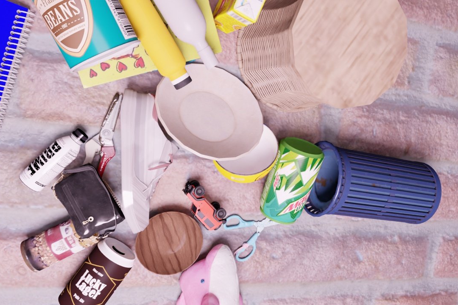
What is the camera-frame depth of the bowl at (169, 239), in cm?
70.4
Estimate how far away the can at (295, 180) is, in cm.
71.3
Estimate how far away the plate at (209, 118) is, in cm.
64.9
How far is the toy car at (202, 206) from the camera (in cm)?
70.1
